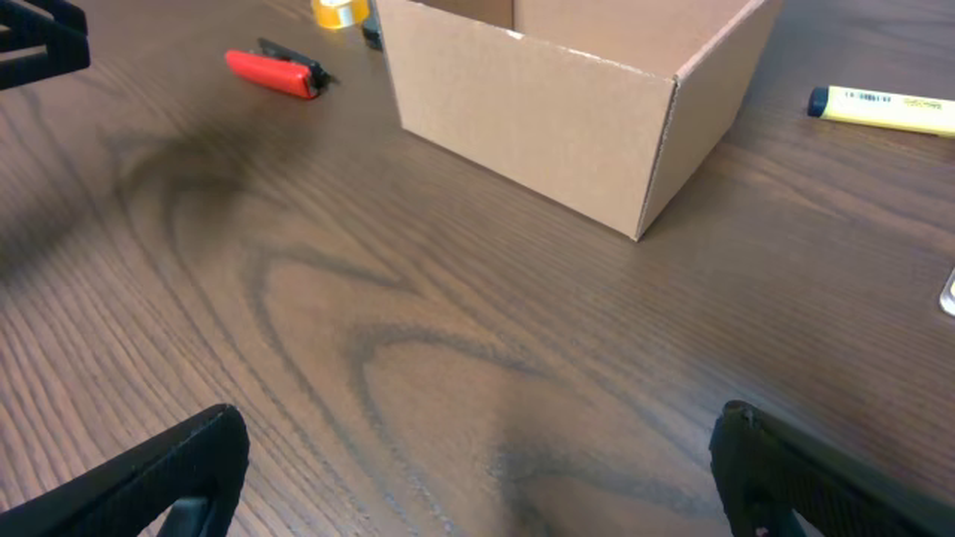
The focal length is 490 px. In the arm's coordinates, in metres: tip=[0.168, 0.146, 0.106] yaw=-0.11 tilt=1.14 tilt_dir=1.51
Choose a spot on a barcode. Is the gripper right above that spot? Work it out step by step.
Barcode: pixel (873, 97)
Where the gripper would land: below the picture
Gap right in the picture ~ 0.251 m
Gap up in the picture ~ 0.258 m
Picture right, in the arm's axes = (cos(yaw), sin(yaw)) = (cos(-0.11), sin(-0.11)) = (0.994, -0.110)
Picture up, in the arm's axes = (-sin(yaw), cos(yaw)) = (0.110, 0.994)
Move = gap right * picture right + gap up * picture up = 0.251 * (0.994, -0.110) + 0.258 * (0.110, 0.994) = (0.278, 0.229) m
Target = tip + move = (0.168, 0.146) + (0.278, 0.229) = (0.446, 0.375) m
Distance to move = sqrt(0.278**2 + 0.229**2) = 0.360 m
Lined up (within 0.02 m)? 0.360 >= 0.02, so no
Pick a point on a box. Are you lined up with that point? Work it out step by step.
Box: pixel (578, 91)
Where the gripper would land: below the picture
Gap right in the picture ~ 0.045 m
Gap up in the picture ~ 0.178 m
Picture right, in the arm's axes = (cos(yaw), sin(yaw)) = (cos(-0.11), sin(-0.11)) = (0.994, -0.110)
Picture up, in the arm's axes = (-sin(yaw), cos(yaw)) = (0.110, 0.994)
Move = gap right * picture right + gap up * picture up = 0.045 * (0.994, -0.110) + 0.178 * (0.110, 0.994) = (0.064, 0.172) m
Target = tip + move = (0.168, 0.146) + (0.064, 0.172) = (0.232, 0.318) m
Distance to move = sqrt(0.064**2 + 0.172**2) = 0.184 m
Lined up (within 0.02 m)? 0.184 >= 0.02, so no
